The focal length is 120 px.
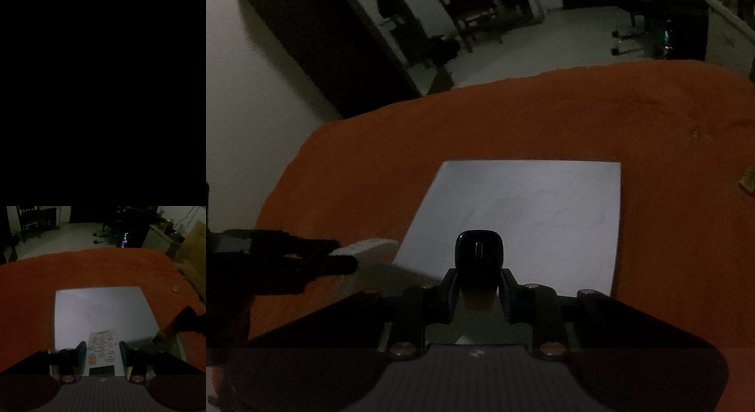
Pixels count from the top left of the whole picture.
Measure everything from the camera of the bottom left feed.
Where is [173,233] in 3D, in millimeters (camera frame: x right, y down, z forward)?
(714, -788, 854)

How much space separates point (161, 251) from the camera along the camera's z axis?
94.1 cm

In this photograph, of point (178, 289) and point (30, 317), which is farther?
point (178, 289)

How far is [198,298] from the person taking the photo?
64.0 centimetres

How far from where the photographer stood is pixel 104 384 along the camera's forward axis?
0.052 metres

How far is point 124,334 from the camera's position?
1.221 ft

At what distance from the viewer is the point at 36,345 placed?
333mm

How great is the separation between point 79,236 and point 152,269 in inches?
68.89

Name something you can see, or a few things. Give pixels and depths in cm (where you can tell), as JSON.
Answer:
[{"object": "white remote control", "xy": [103, 348]}, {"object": "white sheet", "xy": [101, 310], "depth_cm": 41.2}, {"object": "small tan block", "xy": [175, 288], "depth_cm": 61.3}, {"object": "orange tablecloth", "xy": [25, 301], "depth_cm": 41.6}]

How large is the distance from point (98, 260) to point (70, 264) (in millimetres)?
161

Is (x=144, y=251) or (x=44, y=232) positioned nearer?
(x=144, y=251)

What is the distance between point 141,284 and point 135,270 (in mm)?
114

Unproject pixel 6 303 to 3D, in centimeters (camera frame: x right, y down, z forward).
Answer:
(-42.8, -3.5, 39.4)

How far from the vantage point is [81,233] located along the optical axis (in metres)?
1.900

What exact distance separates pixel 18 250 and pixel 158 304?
222.5cm

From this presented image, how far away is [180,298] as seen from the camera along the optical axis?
0.586 m

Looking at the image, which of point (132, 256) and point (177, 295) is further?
point (132, 256)

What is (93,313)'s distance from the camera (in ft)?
1.322
